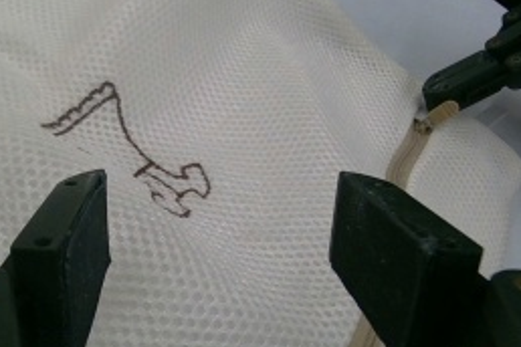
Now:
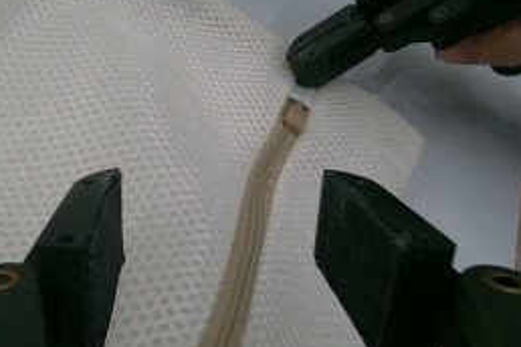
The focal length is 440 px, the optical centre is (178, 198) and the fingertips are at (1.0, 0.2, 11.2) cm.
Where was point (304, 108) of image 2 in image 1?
[427, 128]
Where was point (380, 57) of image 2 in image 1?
[501, 94]
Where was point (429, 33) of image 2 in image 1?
out of view
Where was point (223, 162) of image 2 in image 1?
[367, 158]
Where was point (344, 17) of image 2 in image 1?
[476, 59]
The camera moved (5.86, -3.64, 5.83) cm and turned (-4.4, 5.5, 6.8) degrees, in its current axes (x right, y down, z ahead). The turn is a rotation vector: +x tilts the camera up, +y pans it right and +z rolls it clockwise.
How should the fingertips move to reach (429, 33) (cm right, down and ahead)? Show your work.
Match in image 1: out of view, so can't triangulate
Estimated depth ≈ 19.9 cm
Right of the camera ≈ 11.5 cm
Down from the camera ≈ -7.5 cm
Offset = (right, down, depth) − fingertips = (11.5, -7.5, 19.9) − (1.0, 0.2, 11.2) = (10.5, -7.7, 8.7) cm
Between the fingers? no
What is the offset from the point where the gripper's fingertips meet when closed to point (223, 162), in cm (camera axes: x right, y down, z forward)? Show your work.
Match in image 1: (367, 158)
Lens distortion: small
Without the rotation = (367, 158) rotated by (4.4, -5.5, -6.8) degrees = (313, 106)
Shift in x = 313 − 223 = 90 px
Pixels from centre = 313 − 178 = 135 px
Depth = (focal length × move right − pixels from centre × move ahead) ÷ shift = (440 × 5.86 − 135 × 5.83) ÷ 90 = (2578.4 − 787.05) ÷ 90 = 1791.35 ÷ 90 = 19.9 cm
Right of the camera = (x − centre x) × depth ÷ focal length = (223 − 178) × 19.9 ÷ 440 = 2.0 cm
Down from the camera = (y − centre y) × depth ÷ focal length = (162 − 198) × 19.9 ÷ 440 = -1.6 cm
Offset = (right, down, depth) − fingertips = (2.0, -1.6, 19.9) − (1.0, 0.2, 11.2) = (1.0, -1.8, 8.7) cm
Between the fingers? no
